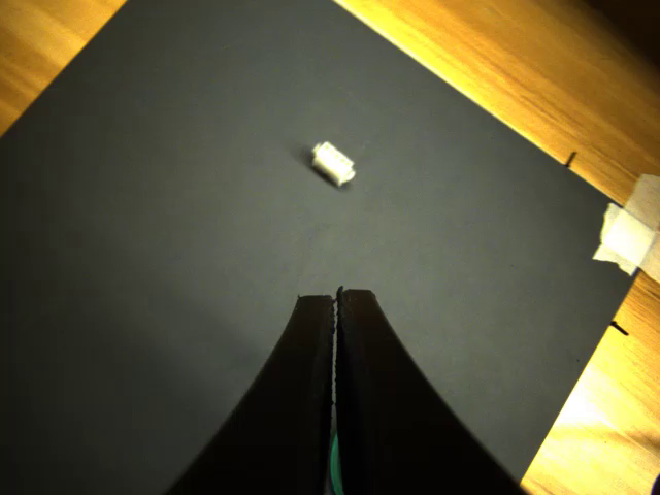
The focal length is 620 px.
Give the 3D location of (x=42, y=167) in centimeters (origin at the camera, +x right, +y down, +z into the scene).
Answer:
(-15.3, -4.2, 33.6)

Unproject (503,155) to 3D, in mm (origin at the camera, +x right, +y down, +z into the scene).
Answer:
(106, -56, 384)

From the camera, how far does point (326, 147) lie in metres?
0.35

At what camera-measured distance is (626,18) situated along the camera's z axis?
431mm

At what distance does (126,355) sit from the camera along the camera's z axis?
1.047 ft

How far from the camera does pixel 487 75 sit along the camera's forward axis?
15.77 inches

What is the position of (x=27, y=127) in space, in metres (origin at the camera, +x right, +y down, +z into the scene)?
(-0.164, -0.065, 0.341)

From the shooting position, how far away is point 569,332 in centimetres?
36.3

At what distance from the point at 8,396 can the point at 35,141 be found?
0.437 feet

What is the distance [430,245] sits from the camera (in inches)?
14.22

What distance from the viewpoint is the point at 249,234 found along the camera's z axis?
0.34 meters

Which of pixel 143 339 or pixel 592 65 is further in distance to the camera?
pixel 592 65

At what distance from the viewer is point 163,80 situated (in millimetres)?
360

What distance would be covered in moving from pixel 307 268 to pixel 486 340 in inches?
4.29

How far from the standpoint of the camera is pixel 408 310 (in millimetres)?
352

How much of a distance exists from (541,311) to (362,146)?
0.464 ft

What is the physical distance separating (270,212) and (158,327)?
0.282ft

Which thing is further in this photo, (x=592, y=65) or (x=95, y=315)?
(x=592, y=65)

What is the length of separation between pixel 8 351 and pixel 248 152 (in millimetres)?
160

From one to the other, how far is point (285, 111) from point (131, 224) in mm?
109
